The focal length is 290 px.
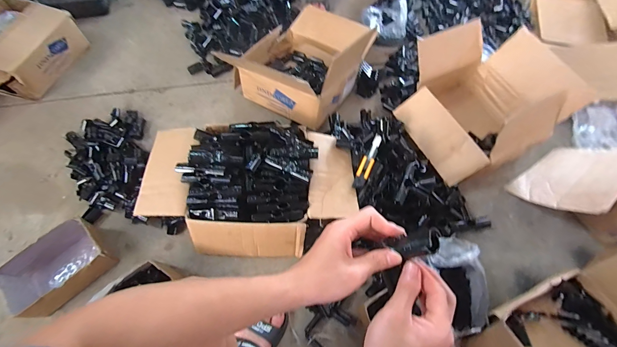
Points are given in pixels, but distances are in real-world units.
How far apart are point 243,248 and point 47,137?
2.844 feet

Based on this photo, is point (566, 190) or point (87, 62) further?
point (87, 62)

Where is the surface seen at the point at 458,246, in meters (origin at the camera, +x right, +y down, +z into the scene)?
(0.387, 0.189, 0.749)

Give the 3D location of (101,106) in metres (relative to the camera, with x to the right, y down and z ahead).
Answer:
(-0.743, -0.241, 1.007)

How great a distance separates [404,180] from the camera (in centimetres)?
77.0

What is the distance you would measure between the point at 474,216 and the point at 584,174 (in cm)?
36.7

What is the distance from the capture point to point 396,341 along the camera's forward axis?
28.9cm

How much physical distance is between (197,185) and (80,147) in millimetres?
494

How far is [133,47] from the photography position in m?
1.16

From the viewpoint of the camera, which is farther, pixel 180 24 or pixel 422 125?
pixel 180 24

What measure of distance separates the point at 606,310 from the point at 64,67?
71.91 inches

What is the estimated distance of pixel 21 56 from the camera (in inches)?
36.45

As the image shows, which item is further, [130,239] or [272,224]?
[130,239]

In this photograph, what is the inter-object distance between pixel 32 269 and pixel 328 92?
957 millimetres

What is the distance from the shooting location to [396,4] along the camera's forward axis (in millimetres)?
1243

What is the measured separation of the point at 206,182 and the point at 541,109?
99.4 centimetres

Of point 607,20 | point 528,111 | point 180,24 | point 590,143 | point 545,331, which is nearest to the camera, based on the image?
point 545,331

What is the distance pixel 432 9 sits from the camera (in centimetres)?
135.7

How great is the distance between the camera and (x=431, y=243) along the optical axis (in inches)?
12.14

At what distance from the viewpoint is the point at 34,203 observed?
0.86 metres

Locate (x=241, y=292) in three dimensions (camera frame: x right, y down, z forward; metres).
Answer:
(-0.074, 0.130, 0.311)

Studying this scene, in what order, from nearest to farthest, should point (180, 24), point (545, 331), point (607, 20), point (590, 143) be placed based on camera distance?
1. point (545, 331)
2. point (590, 143)
3. point (180, 24)
4. point (607, 20)

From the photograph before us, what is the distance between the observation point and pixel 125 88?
104.5 cm
